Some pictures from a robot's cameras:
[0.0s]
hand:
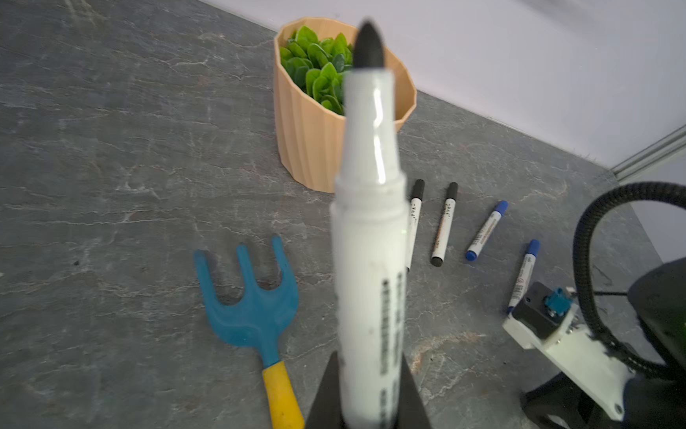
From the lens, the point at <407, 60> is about 48.9 cm away.
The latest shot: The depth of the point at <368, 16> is 44.3 cm.
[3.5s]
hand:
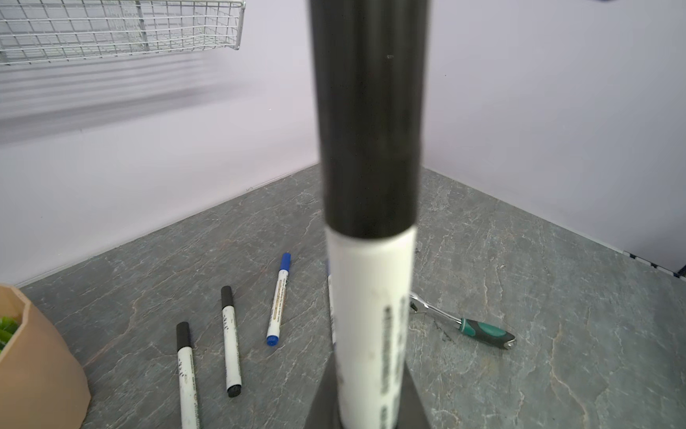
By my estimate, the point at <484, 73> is 55.2 cm from the camera.
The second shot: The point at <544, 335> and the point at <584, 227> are 33.0 cm apart.
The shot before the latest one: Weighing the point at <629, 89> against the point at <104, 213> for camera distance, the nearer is the point at <104, 213>.
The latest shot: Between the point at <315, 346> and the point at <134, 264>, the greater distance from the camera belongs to the point at <134, 264>.
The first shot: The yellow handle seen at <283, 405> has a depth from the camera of 19.8 cm.
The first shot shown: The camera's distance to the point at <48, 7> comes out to 32.7 cm.
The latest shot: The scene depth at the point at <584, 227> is 51.6 cm.
